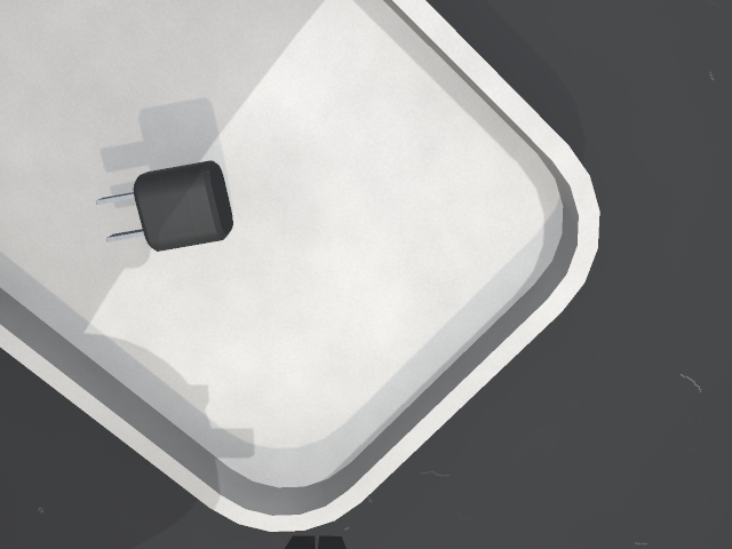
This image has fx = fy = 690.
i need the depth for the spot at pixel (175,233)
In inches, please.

8.7 inches

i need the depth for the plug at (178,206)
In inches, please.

8.6 inches

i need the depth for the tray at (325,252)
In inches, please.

9.7 inches

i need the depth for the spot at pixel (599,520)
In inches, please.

11.0 inches

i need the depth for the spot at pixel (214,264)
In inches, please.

9.8 inches

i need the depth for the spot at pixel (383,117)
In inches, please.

9.2 inches

